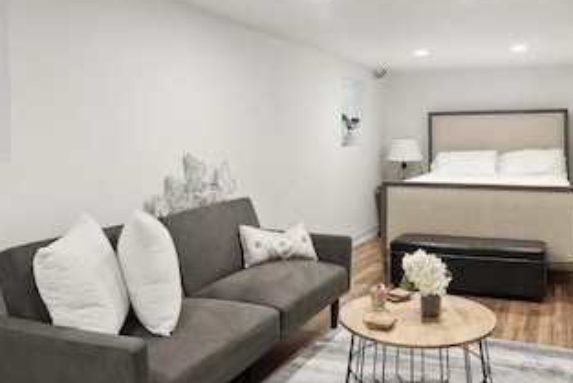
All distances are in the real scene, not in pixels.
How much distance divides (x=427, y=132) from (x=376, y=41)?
8.75ft

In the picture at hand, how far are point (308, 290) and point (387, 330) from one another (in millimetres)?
892

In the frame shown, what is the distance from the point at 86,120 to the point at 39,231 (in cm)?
63

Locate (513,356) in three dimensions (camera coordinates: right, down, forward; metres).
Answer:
(1.37, 0.98, 3.30)

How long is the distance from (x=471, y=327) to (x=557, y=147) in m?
4.83

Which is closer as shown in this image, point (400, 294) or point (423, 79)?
point (400, 294)

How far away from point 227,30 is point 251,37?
33cm

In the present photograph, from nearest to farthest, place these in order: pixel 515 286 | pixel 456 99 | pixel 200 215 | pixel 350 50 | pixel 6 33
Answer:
pixel 6 33, pixel 200 215, pixel 515 286, pixel 350 50, pixel 456 99

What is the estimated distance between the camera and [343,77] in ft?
20.3

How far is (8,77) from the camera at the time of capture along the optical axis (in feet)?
8.76

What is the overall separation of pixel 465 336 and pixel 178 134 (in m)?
2.25

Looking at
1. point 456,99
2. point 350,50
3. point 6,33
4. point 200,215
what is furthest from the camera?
point 456,99

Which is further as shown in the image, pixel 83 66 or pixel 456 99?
pixel 456 99

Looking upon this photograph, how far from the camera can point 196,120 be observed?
3.91 meters

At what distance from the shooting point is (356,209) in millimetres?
6600

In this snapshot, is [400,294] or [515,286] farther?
[515,286]

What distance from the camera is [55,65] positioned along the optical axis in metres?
2.89

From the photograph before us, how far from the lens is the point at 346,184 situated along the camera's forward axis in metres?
6.36

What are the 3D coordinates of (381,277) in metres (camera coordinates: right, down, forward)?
(0.90, 0.79, 5.18)

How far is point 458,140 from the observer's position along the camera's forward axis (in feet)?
23.1

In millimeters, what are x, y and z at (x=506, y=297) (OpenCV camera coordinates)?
(1805, 864, 4459)

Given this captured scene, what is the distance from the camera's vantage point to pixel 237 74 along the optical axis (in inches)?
169

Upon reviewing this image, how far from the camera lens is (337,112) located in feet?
19.7
